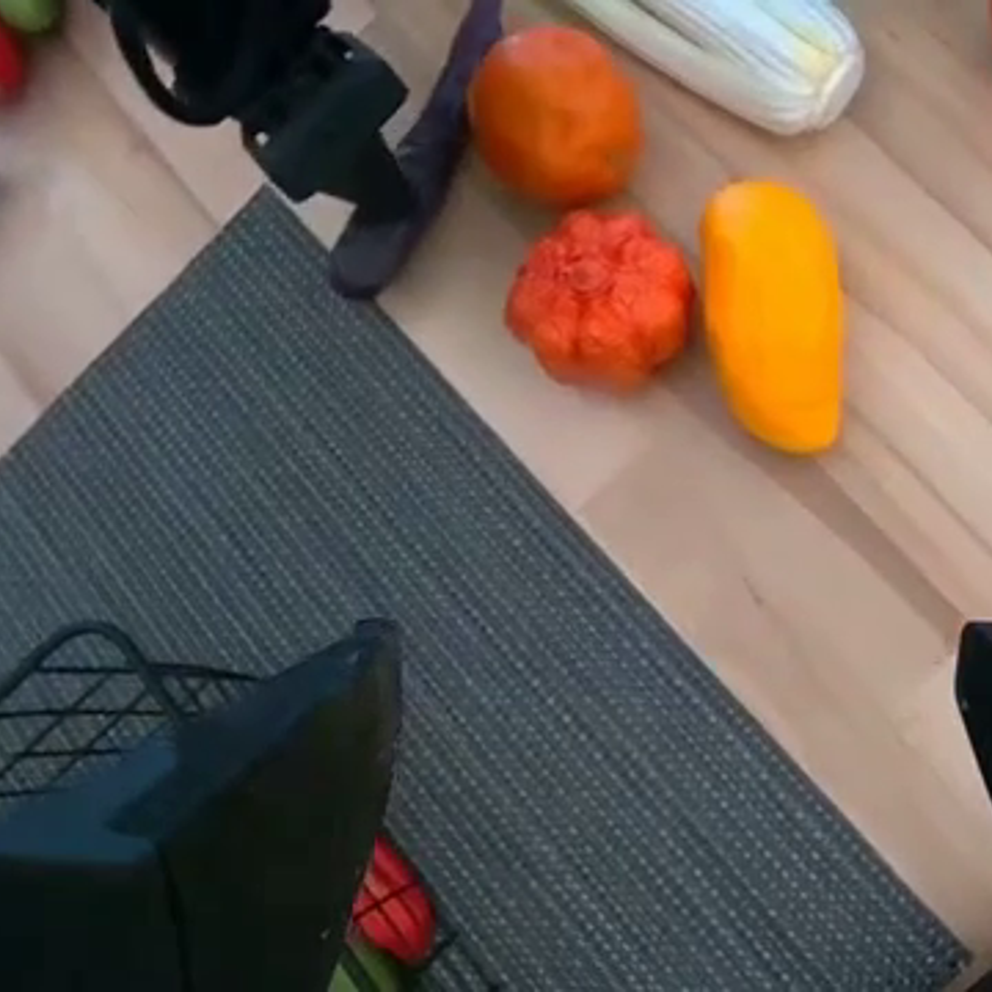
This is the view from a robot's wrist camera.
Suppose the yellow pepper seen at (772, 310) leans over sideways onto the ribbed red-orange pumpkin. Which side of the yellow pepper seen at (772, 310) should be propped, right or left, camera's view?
left
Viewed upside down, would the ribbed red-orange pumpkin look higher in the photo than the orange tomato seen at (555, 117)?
yes
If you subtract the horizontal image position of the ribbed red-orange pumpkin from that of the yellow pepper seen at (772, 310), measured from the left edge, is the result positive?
yes
